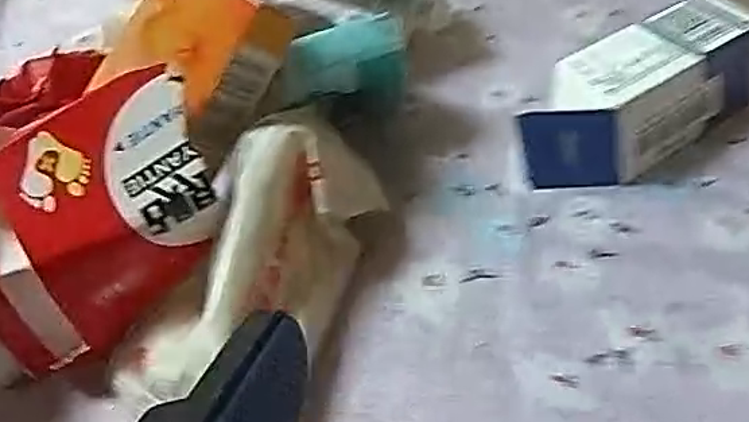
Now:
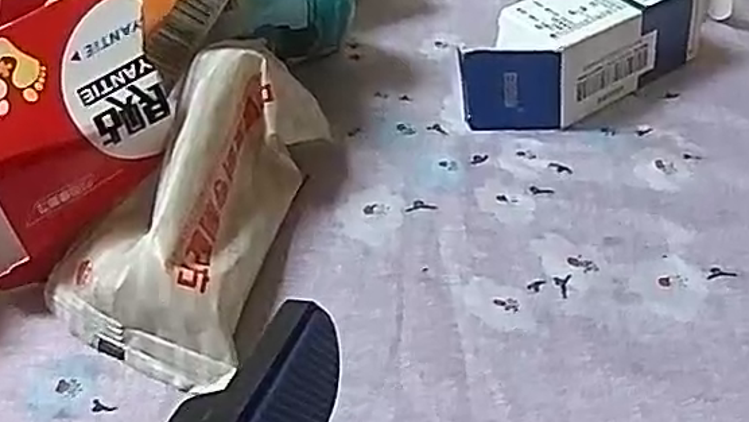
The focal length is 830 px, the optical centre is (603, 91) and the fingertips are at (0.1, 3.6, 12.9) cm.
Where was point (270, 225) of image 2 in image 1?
[327, 303]
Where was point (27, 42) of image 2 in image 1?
[69, 134]
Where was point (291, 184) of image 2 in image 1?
[348, 258]
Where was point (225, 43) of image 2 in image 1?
[273, 118]
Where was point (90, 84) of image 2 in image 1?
[135, 174]
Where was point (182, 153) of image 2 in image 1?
[232, 238]
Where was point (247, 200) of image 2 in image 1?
[303, 278]
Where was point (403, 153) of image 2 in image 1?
[461, 217]
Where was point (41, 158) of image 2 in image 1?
[90, 252]
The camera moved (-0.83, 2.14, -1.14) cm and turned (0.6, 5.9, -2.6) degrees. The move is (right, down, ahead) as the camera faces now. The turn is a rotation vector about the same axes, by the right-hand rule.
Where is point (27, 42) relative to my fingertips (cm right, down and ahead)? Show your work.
Match in image 1: (69, 134)
Lens distortion: too large to triangulate
Depth by eye ≈ 20.0 cm
Right of the camera ≈ -16.9 cm
Down from the camera ≈ -1.4 cm
Offset = (right, down, depth) − fingertips = (-16.9, -1.4, 20.0) − (0.1, 3.6, 12.9) = (-17.0, -5.0, 7.1) cm
Between the fingers? no
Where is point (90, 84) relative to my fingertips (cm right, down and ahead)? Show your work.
Match in image 1: (135, 174)
Lens distortion: too large to triangulate
Depth by eye ≈ 20.6 cm
Right of the camera ≈ -14.8 cm
Down from the camera ≈ -0.2 cm
Offset = (right, down, depth) − fingertips = (-14.8, -0.2, 20.6) − (0.1, 3.6, 12.9) = (-14.9, -3.8, 7.7) cm
Between the fingers? no
